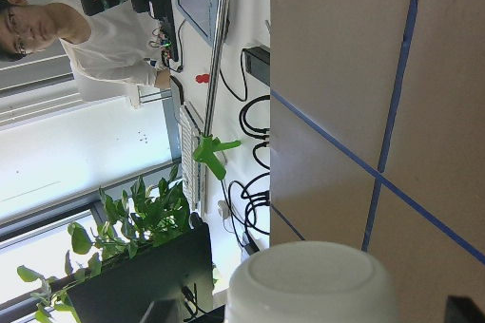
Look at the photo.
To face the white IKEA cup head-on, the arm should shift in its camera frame up.
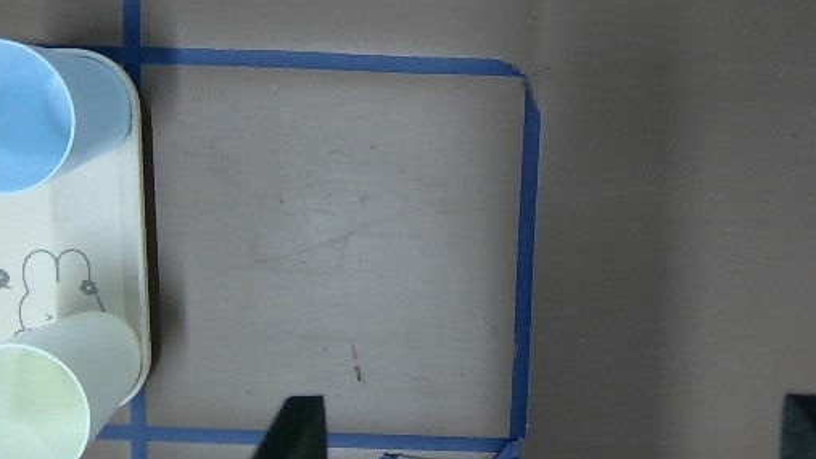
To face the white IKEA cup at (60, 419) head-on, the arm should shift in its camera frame down.
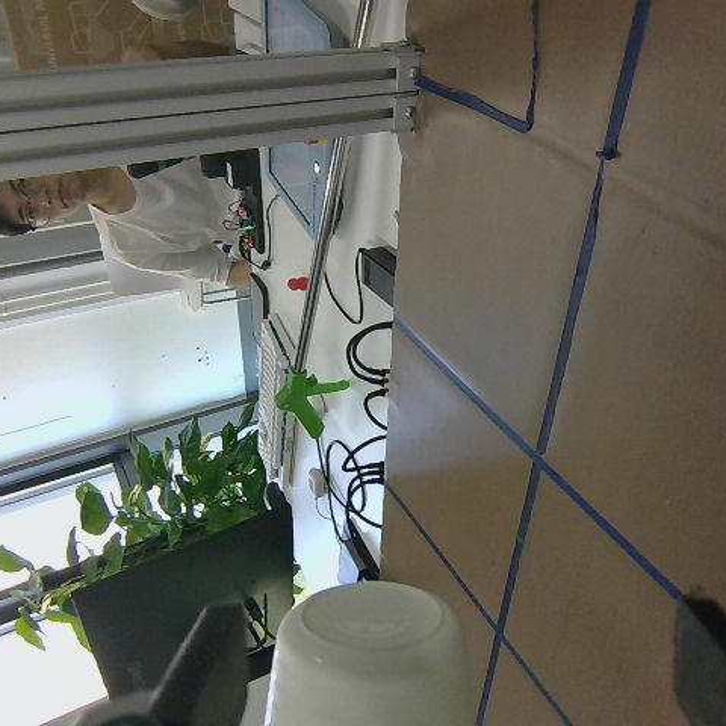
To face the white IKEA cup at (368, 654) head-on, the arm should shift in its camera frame down.
